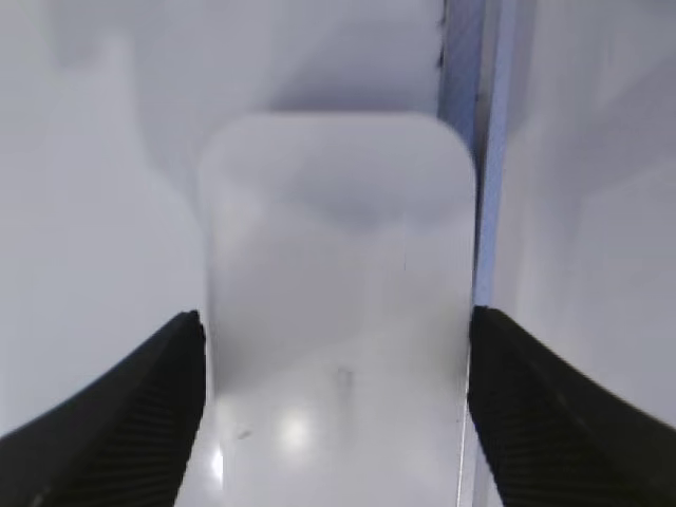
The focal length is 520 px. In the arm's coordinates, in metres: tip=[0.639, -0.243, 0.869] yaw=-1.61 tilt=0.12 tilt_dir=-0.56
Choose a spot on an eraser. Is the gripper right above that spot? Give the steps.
Eraser: at (338, 233)
Where the gripper would land: (334, 338)
Error right in the image ≈ 0.001 m
Error up in the image ≈ 0.025 m
Image right, in the arm's axes = (cos(yaw), sin(yaw)) = (cos(-1.61), sin(-1.61)) = (-0.039, -0.999)
Image up, in the arm's axes = (-sin(yaw), cos(yaw)) = (0.999, -0.039)
Move = error right · image right + error up · image up = 0.001 · (-0.039, -0.999) + 0.025 · (0.999, -0.039) = (0.025, -0.002) m
Goal = tip + move = (0.639, -0.243) + (0.025, -0.002) = (0.664, -0.245) m
Length of the move = √(0.025² + (-0.002)²) = 0.025 m
Lined up (within 0.02 m)? 0.025 ≥ 0.02, so no
